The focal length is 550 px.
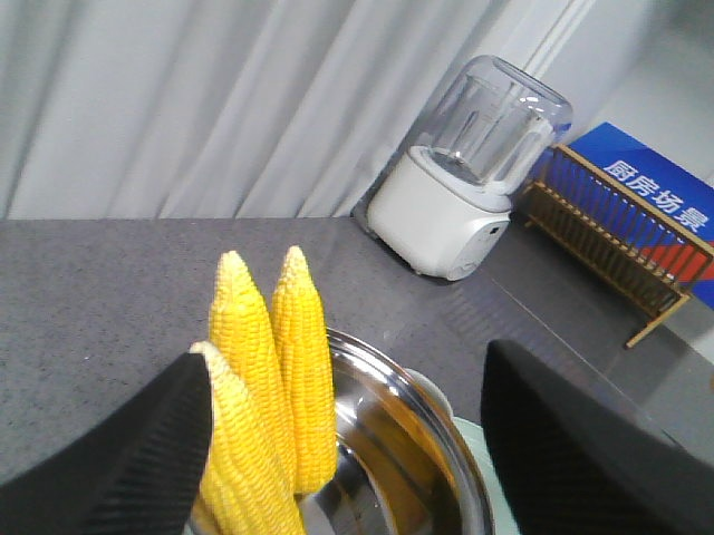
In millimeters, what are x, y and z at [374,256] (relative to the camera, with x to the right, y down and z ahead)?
(48, 25, 954)

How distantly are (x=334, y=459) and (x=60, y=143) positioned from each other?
41.6 centimetres

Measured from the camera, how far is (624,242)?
4.237 feet

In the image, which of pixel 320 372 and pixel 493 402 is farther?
pixel 320 372

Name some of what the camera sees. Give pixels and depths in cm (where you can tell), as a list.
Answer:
- clear jar (488, 120)
- wooden rack (608, 239): 130.8 cm

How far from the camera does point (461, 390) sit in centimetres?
75.1

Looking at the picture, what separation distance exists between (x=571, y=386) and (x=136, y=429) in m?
0.071

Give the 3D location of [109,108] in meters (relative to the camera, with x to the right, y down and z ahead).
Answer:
(-0.243, -0.138, 0.570)

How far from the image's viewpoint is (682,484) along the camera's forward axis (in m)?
0.067

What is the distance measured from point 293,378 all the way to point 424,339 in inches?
17.49

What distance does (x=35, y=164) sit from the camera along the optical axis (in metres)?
0.568

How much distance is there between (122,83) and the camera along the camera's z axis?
56.0cm

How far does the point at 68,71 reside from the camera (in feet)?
1.739

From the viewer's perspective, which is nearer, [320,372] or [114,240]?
[320,372]

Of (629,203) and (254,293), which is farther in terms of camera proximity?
(629,203)

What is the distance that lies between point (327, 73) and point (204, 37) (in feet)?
0.563

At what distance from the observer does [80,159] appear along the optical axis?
592mm

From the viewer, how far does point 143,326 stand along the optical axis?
562 millimetres
